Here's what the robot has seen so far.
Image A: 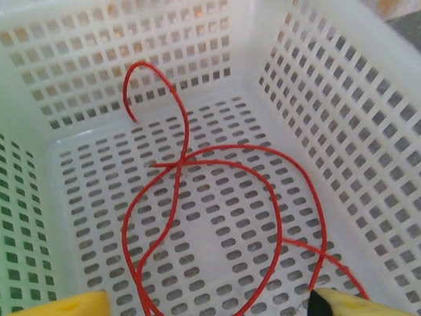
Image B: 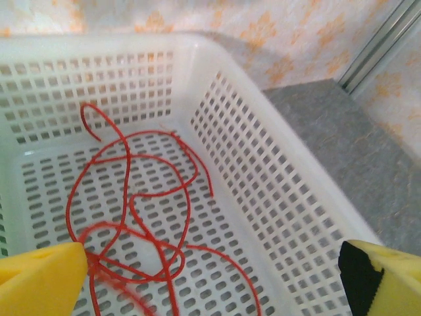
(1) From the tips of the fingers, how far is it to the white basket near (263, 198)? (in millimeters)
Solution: It's 162mm.
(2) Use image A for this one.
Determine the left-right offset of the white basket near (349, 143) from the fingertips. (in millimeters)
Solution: 93mm right to line up with the white basket near (349, 143).
